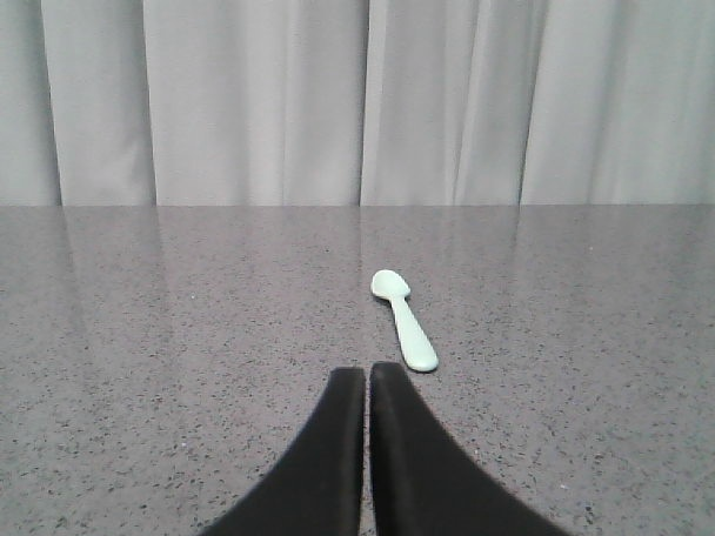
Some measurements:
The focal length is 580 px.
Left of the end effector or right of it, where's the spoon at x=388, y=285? Right.
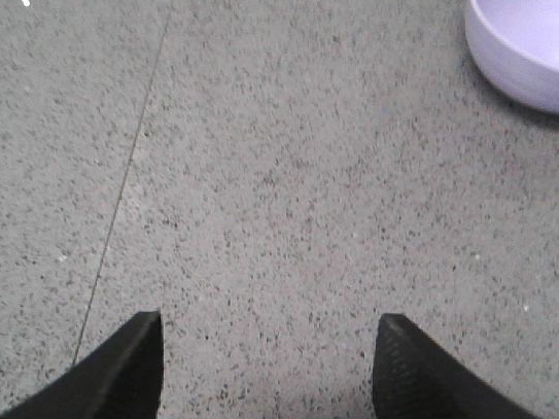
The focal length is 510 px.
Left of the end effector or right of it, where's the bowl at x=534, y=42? Right.
